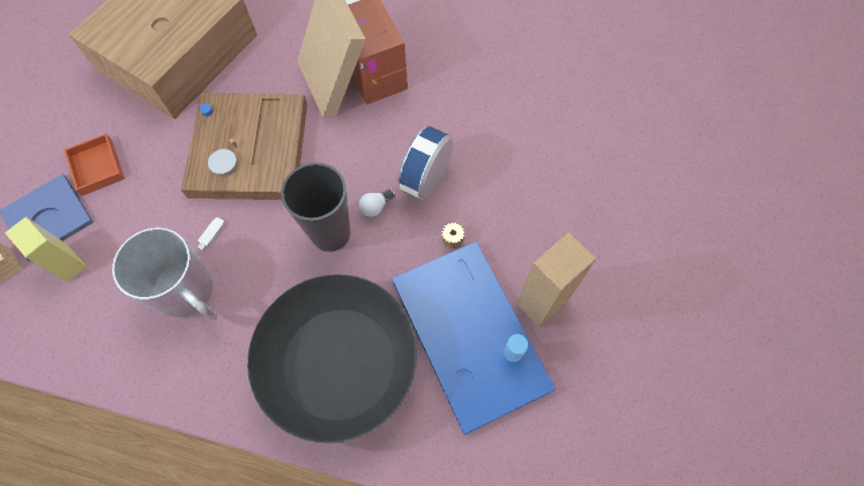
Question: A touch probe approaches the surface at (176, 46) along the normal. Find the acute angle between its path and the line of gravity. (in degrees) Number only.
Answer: 0

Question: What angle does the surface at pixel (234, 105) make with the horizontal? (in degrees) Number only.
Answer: 0

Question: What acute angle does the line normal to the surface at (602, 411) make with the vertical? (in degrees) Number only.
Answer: 0

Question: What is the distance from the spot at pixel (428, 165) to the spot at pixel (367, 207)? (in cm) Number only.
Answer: 9.5

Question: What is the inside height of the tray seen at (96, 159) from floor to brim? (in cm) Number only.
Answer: 1.3

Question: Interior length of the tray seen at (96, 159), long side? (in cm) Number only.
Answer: 6.1

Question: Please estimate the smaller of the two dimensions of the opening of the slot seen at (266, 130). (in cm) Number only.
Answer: 2.4

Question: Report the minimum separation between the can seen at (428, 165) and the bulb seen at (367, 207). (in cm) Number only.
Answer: 1.0

